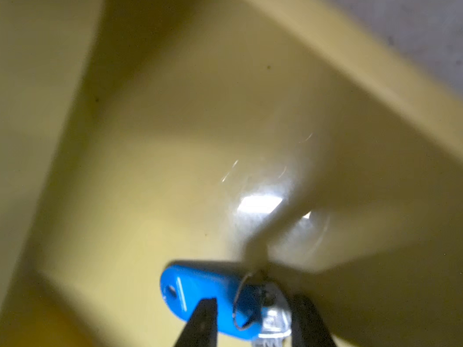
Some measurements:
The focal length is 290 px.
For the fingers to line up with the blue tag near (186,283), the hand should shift 2.3 centimeters left.
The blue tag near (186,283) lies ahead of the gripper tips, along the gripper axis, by 1.8 centimeters.
